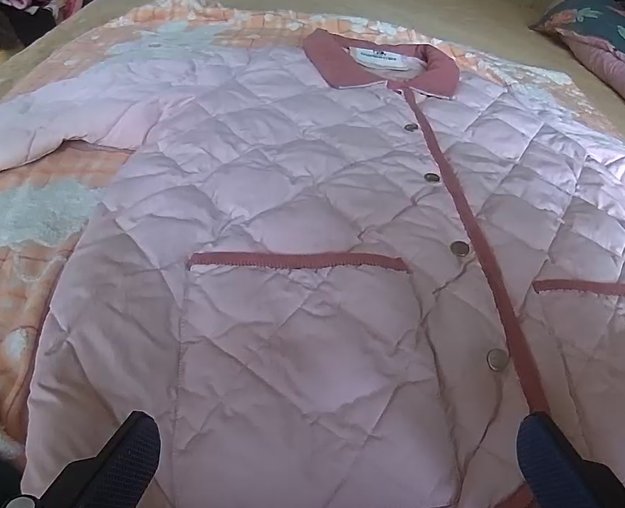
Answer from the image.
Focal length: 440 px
Query: For the pink quilted jacket @ (322, 244) and the spot at (300, 424), whose distance to the camera is larger?
Result: the pink quilted jacket @ (322, 244)
Query: Could you work out the distance between the spot at (105, 318) and the pink quilted jacket @ (322, 244) in inches?
Result: ~6.0 in
Query: From where the camera is, is the spot at (467, 25) the more distant one compared to the spot at (105, 318)? (yes/no)
Result: yes
Query: Which sits closer to the camera, the spot at (187, 355) or the spot at (420, 475), in this frame?
Result: the spot at (420, 475)
Query: Report the depth value at the spot at (38, 291). [inches]
Result: ~10.5 in
